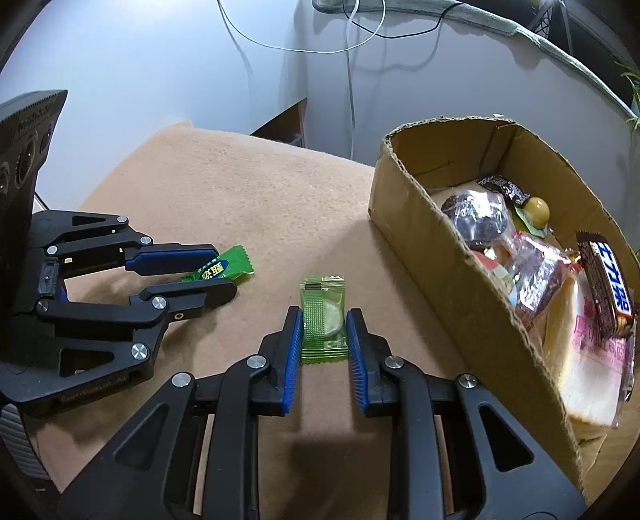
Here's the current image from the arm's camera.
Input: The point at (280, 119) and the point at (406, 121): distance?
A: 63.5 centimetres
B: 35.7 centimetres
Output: B
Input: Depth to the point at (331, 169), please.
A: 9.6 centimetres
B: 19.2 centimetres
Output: B
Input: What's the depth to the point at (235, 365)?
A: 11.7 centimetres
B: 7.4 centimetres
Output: B
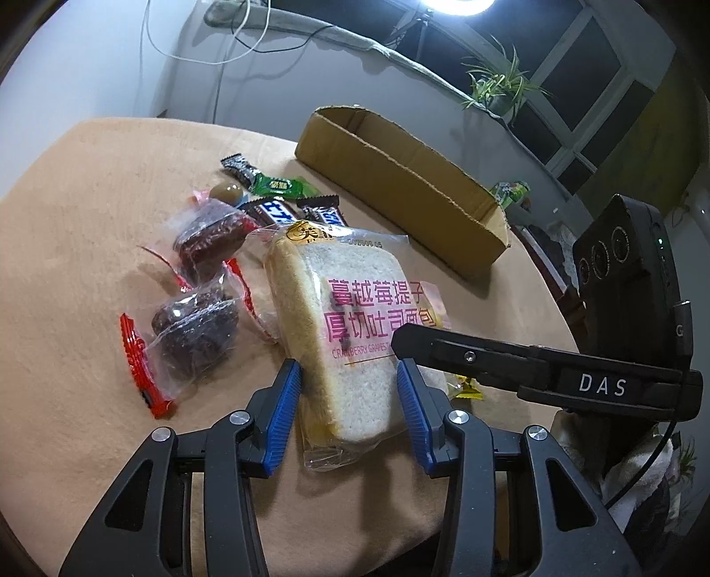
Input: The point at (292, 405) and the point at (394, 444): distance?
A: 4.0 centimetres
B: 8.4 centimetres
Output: B
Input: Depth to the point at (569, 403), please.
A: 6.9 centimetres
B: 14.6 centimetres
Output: A
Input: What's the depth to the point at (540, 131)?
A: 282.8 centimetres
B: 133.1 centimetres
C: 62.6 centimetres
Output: B
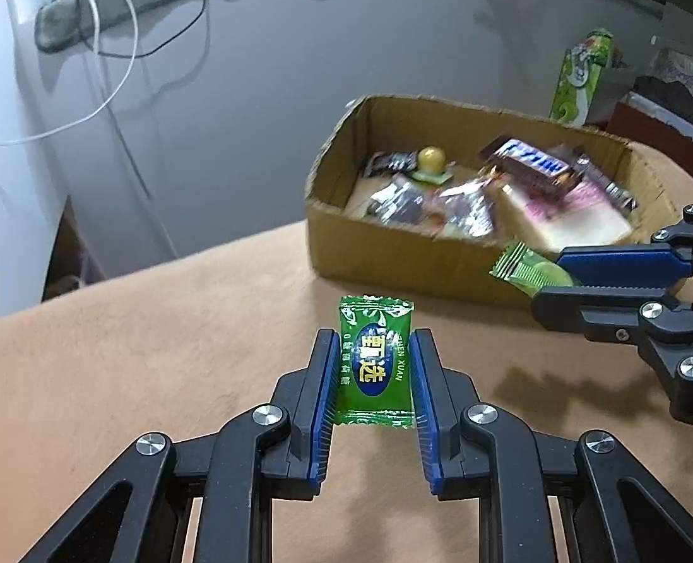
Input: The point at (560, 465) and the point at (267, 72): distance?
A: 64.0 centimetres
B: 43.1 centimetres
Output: A
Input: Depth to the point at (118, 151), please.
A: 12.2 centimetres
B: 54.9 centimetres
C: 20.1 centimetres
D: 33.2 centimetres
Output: B
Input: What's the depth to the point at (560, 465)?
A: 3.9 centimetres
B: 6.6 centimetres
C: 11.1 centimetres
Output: B
